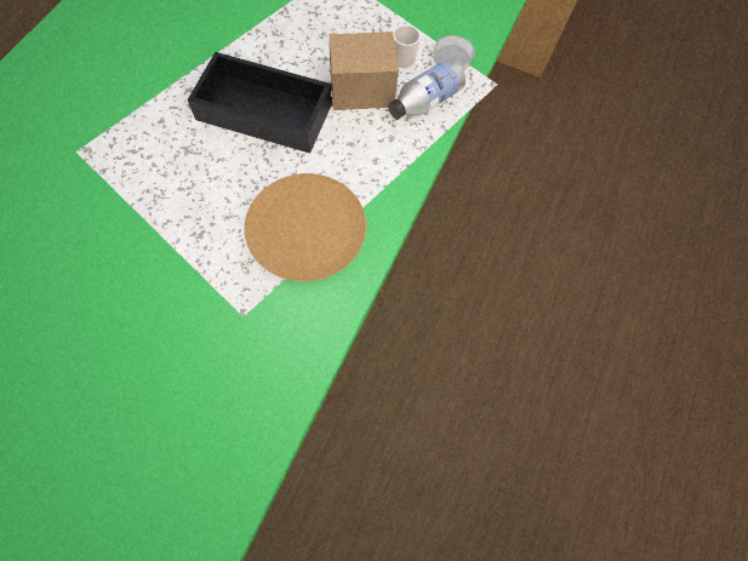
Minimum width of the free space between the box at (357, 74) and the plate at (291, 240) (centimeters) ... 13.7
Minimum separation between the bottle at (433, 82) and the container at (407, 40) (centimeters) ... 4.6
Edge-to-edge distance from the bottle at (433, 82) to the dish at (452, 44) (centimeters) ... 1.2
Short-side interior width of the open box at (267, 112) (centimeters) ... 9.1
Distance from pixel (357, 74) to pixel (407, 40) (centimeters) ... 17.2
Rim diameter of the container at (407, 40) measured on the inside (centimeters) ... 4.3
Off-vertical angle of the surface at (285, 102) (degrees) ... 90
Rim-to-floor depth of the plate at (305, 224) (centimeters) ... 1.0
